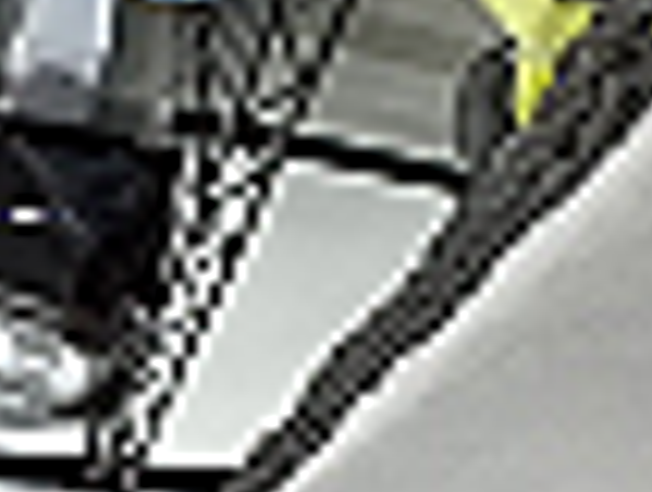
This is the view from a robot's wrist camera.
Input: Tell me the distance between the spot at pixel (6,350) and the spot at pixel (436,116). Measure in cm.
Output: 54.7 centimetres
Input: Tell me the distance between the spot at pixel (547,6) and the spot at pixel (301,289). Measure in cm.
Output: 79.7 centimetres
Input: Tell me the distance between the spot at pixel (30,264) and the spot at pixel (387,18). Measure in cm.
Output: 47.2 centimetres
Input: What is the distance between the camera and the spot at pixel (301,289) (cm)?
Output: 130.9 centimetres
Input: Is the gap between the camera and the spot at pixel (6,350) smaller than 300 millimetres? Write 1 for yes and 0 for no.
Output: 0
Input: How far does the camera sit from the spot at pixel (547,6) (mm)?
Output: 543 millimetres
